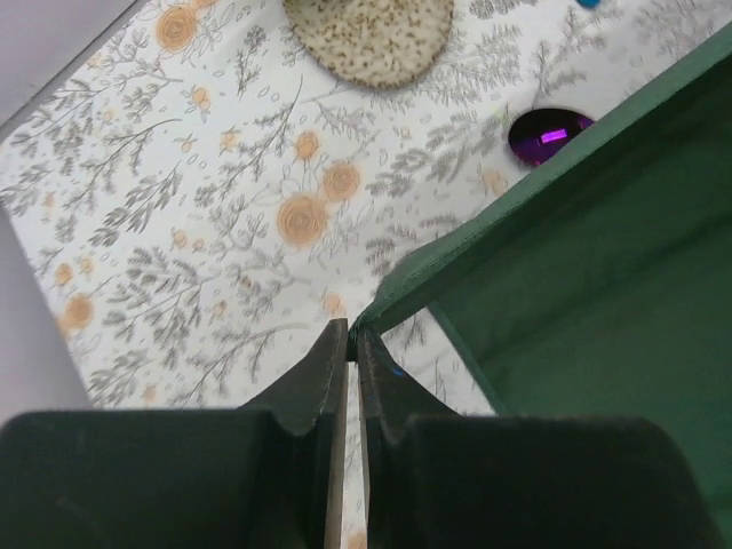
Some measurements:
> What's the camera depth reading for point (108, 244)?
38.3 cm
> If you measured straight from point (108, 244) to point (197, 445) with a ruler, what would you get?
40.8 cm
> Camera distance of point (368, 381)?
9.4 cm
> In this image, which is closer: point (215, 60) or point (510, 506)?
Point (510, 506)
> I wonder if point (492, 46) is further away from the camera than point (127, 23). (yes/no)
No
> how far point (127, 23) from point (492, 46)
31.0 cm
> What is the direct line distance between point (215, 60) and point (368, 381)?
34.9 cm
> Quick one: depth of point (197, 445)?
3.2 cm
